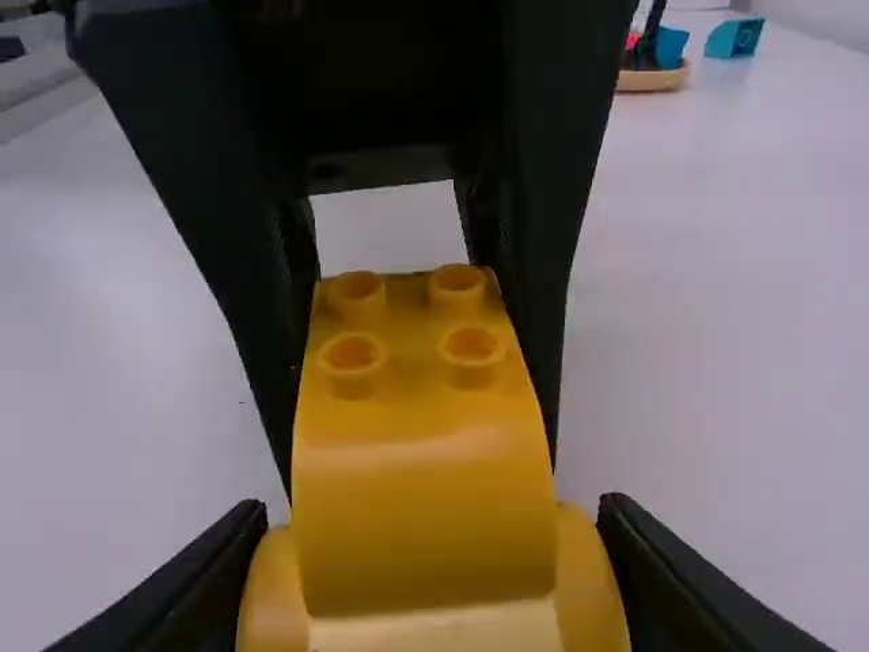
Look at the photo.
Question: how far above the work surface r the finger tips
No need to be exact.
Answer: about 23 millimetres

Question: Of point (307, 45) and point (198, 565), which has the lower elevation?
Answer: point (198, 565)

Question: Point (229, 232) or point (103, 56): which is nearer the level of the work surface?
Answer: point (229, 232)

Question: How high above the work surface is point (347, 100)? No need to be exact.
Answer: about 83 millimetres

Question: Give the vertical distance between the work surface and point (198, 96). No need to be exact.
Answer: about 91 millimetres

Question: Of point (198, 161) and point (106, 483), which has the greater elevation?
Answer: point (198, 161)

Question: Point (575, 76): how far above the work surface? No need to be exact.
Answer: about 90 millimetres

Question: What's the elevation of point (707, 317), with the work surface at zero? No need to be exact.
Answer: about 0 millimetres

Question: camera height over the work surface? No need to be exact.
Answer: about 110 millimetres

